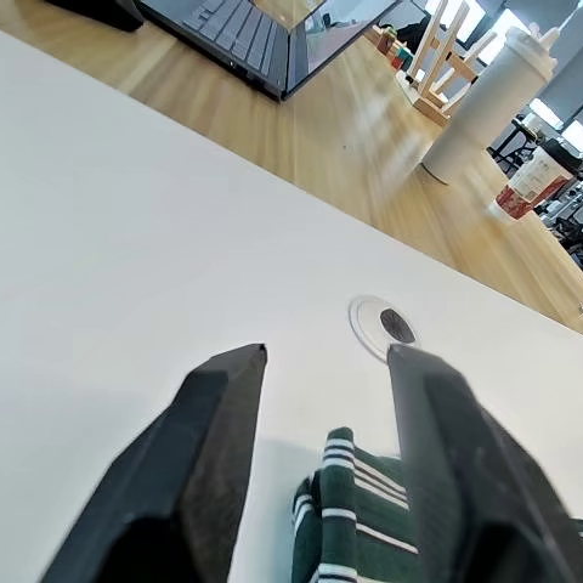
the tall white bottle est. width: 8 cm.
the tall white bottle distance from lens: 51 cm.
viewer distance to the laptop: 48 cm.
